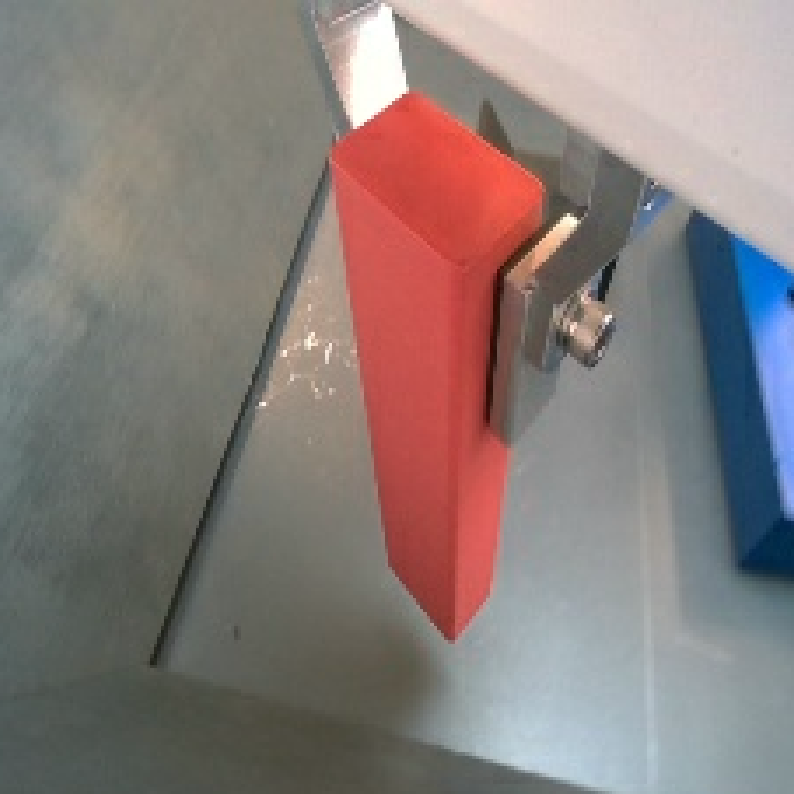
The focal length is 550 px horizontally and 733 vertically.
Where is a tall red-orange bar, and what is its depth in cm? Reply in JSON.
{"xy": [428, 211], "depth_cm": 10.9}
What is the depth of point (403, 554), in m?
0.216
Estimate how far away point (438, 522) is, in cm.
17.1
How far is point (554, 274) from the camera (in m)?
0.107
